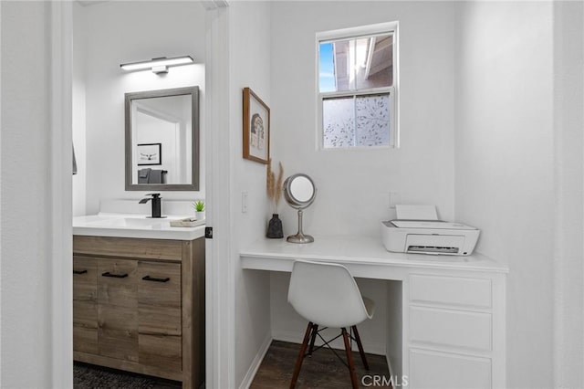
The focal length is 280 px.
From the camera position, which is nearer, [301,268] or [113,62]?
[301,268]

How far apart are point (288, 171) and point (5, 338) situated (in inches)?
73.6

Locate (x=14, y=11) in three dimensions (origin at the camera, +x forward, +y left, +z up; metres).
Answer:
(0.50, 0.50, 0.33)

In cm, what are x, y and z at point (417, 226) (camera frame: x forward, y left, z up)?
(160, -73, -18)

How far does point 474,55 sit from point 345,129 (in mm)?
928

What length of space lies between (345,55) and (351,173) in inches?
38.5

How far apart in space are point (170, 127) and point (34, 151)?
1782 mm

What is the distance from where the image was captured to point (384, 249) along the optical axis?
66.4 inches

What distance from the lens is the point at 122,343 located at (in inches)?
63.9

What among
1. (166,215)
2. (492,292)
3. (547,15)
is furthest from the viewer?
(166,215)

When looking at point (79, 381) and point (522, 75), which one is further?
point (79, 381)

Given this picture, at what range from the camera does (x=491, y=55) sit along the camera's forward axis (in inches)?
55.9

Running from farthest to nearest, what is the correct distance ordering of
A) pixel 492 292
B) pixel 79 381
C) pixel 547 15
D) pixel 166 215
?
pixel 166 215, pixel 79 381, pixel 492 292, pixel 547 15

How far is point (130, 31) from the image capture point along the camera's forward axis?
2316 millimetres

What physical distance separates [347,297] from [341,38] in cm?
197

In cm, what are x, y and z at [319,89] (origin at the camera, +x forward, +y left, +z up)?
(225, -23, 86)

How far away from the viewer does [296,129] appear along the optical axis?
7.28 ft

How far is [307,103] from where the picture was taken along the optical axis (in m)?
2.20

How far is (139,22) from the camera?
2.29m

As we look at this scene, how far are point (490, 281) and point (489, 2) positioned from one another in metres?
1.42

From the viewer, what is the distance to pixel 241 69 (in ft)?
5.20

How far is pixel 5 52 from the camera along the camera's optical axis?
487 mm

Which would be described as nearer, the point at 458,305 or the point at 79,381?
the point at 458,305
